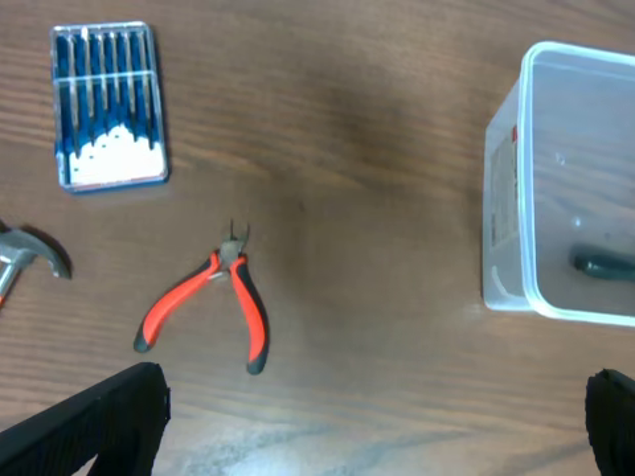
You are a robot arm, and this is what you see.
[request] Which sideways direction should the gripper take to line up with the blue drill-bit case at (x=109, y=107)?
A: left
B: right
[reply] A
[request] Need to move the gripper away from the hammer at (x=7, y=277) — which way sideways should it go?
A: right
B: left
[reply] A
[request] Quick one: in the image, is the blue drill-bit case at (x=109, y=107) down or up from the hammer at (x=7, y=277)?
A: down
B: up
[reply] B
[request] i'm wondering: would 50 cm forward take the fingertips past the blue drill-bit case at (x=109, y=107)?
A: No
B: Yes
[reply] B
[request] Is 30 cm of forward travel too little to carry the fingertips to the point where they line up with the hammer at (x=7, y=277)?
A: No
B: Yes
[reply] A
